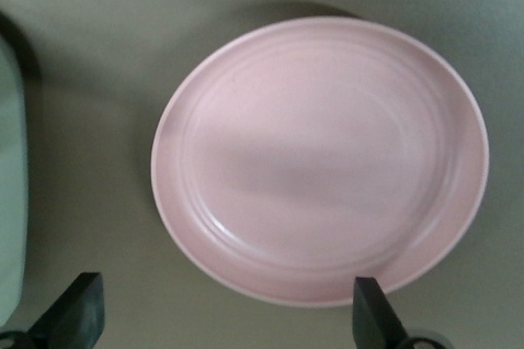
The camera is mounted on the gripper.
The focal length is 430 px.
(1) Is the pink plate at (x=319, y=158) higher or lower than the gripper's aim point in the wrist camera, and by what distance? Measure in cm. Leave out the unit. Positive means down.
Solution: -4.0
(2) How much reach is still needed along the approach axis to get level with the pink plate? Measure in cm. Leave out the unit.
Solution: 11.2
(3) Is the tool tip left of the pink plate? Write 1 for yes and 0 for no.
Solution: 1
